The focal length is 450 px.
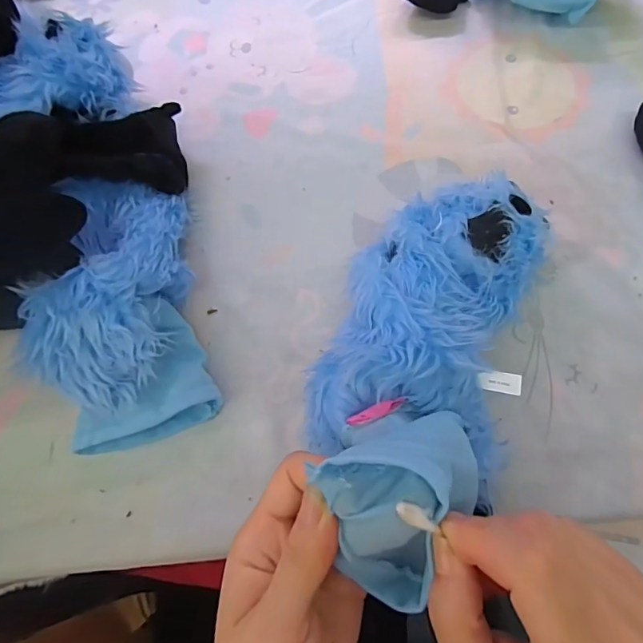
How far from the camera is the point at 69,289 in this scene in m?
0.28

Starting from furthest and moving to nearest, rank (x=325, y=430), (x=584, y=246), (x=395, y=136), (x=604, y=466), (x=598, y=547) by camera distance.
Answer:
(x=395, y=136) > (x=584, y=246) > (x=604, y=466) > (x=325, y=430) > (x=598, y=547)

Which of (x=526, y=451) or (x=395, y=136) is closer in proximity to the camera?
(x=526, y=451)

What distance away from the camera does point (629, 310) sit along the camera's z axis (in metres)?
0.30

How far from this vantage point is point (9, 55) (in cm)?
33.0

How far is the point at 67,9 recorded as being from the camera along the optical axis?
476 mm

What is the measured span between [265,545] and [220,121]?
0.35m

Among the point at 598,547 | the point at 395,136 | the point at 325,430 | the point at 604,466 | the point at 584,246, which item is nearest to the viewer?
the point at 598,547

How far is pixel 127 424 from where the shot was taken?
0.31m

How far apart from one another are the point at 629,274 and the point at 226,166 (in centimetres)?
33.8

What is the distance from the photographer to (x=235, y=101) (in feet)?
1.35

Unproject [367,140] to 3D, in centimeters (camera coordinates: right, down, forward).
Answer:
(4.2, -16.3, 37.5)

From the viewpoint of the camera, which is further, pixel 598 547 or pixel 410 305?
pixel 410 305

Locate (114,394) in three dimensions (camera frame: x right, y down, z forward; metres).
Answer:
(-0.128, 0.041, 0.306)

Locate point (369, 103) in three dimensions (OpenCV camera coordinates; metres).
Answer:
(0.046, -0.206, 0.387)

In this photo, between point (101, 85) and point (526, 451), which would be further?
point (101, 85)

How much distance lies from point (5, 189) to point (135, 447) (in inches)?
7.18

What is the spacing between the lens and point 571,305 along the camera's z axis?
0.31 m

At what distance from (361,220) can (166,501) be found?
0.23 m

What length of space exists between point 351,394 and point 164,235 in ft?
0.56

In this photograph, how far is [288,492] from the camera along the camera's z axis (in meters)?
0.21

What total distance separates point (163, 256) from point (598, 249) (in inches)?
12.33

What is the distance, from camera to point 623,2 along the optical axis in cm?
38.1
